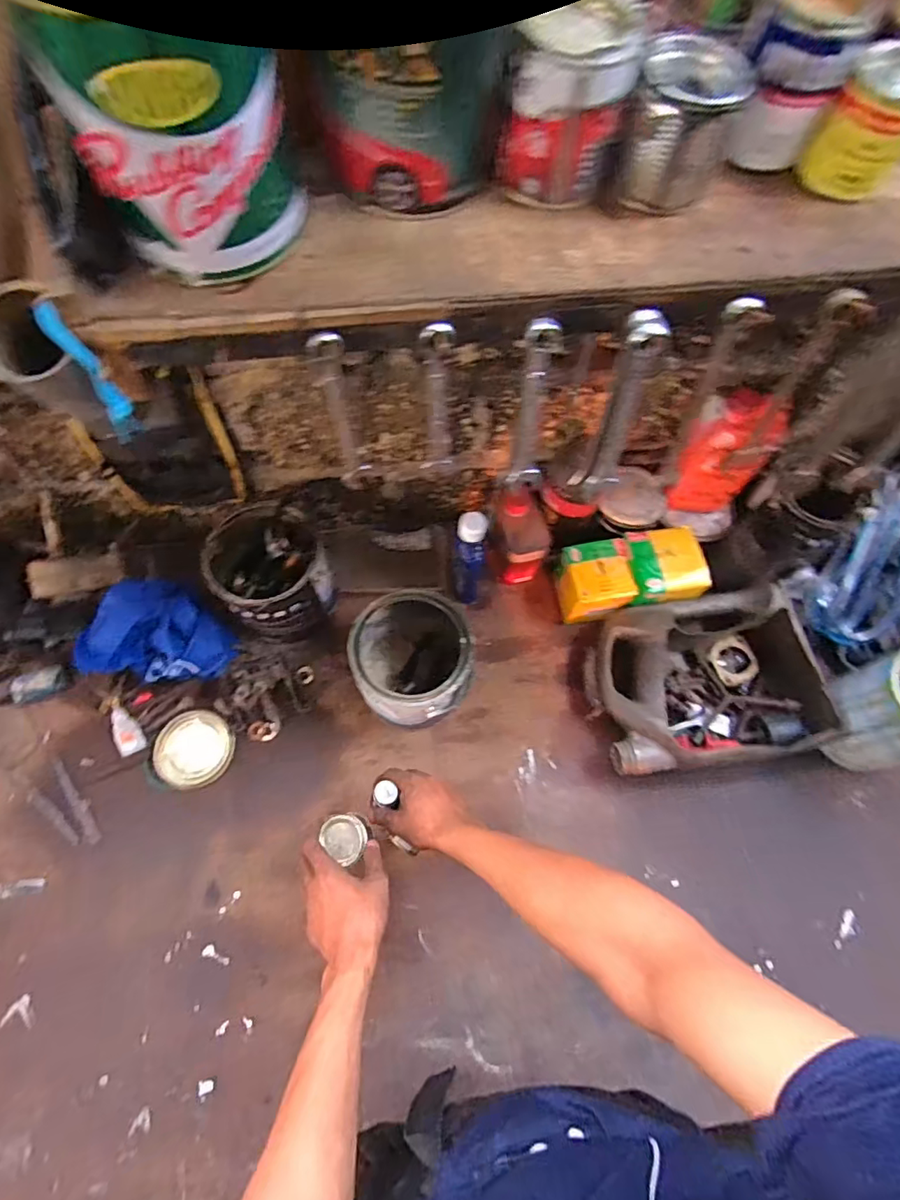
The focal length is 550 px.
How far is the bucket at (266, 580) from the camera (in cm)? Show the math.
Endpoints: (266, 502), (267, 639)
Real span ≈ 19.7 cm
Span in the image = √((267 − 266)² + (639 − 502)²) = 137 px
Distance = focal length × real span / span in the image = 550 × 19.7 / 137 = 79.1 cm
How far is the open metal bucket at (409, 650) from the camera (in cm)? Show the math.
Endpoints: (409, 589), (409, 728)
Real span ≈ 19.0 cm
Span in the image = 728 − 589 = 139 px
Distance = focal length × real span / span in the image = 550 × 19.0 / 139 = 75.2 cm
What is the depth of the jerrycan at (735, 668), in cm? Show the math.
Endpoints: (599, 706), (819, 665)
Real span ≈ 32.3 cm
Span in the image = √((819 − 599)² + (706 − 665)²) = 224 px
Distance = focal length × real span / span in the image = 550 × 32.3 / 224 = 79.3 cm
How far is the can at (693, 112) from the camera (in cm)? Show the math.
Endpoints: (710, 35), (661, 215)
Real span ≈ 11.6 cm
Span in the image = √((710 − 661)² + (215 − 35)²) = 187 px
Distance = focal length × real span / span in the image = 550 × 11.6 / 187 = 34.1 cm
